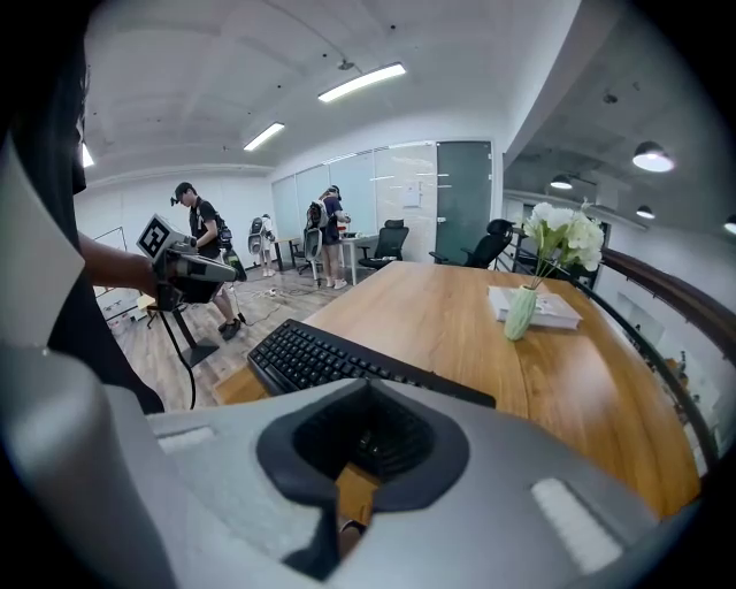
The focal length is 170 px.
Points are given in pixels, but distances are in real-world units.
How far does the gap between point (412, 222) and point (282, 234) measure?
375.4 cm

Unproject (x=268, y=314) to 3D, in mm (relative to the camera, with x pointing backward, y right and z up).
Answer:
(-2113, -1324, -275)

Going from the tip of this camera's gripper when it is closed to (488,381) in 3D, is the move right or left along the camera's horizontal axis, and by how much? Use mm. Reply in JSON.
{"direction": "right", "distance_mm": 222}

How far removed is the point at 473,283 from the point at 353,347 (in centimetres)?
60.2

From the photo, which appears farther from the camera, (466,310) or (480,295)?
(480,295)

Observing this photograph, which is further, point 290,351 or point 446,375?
point 290,351

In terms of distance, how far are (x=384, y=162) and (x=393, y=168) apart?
0.224 meters

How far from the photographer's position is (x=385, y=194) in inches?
118.93

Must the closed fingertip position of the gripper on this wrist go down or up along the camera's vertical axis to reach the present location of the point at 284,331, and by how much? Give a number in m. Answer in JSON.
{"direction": "down", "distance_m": 0.034}

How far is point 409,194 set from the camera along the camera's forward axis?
111.58 inches

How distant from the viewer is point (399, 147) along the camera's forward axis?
2.568 metres

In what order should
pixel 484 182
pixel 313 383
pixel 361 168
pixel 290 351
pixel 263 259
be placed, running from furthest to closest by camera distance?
pixel 263 259
pixel 361 168
pixel 484 182
pixel 290 351
pixel 313 383

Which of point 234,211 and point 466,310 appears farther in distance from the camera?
point 234,211

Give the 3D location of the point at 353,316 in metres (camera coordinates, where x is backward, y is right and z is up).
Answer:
(-0.495, -0.043, -0.066)

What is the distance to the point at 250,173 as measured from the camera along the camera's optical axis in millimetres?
3741

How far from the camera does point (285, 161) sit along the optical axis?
12.175ft

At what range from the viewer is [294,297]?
8.540 feet

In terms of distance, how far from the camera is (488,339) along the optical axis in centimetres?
35.4

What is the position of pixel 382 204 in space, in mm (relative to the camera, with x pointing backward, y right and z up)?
(-3111, 267, 1723)

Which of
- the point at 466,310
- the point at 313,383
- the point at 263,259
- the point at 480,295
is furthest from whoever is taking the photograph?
the point at 263,259

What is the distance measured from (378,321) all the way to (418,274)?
43.2cm

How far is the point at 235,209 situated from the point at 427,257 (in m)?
4.932

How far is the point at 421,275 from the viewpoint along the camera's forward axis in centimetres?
78.4

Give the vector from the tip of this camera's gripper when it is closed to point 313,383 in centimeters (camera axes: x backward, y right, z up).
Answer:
(-15.0, -8.2, -9.3)

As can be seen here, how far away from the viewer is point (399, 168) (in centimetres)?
272.7

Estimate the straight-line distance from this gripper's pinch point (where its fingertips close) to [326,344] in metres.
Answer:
0.231

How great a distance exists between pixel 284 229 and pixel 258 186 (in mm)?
1515
